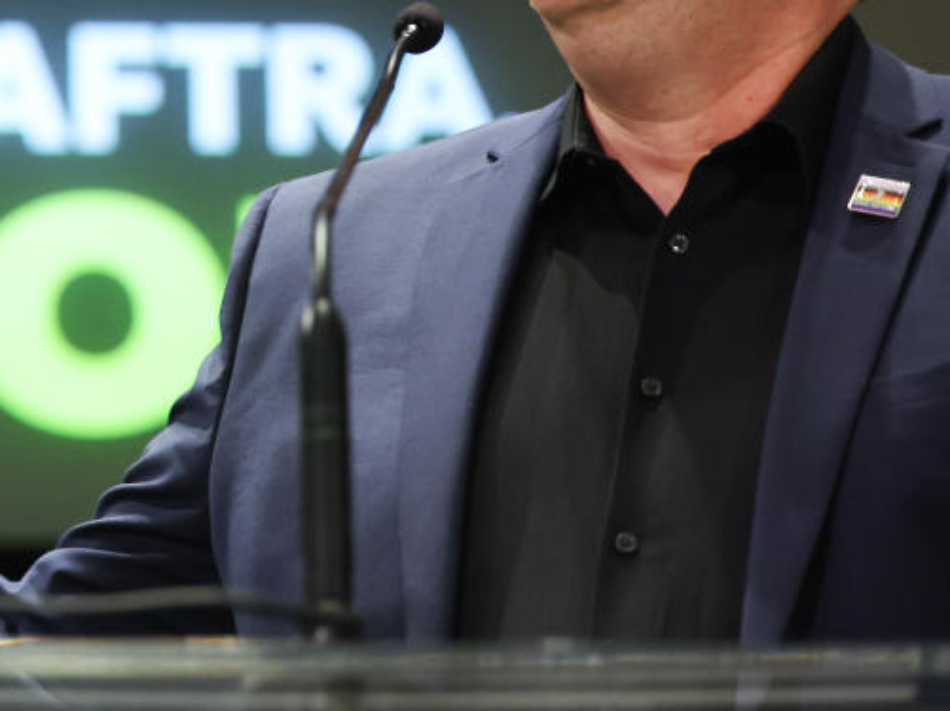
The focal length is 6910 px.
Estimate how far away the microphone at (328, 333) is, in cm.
332.5
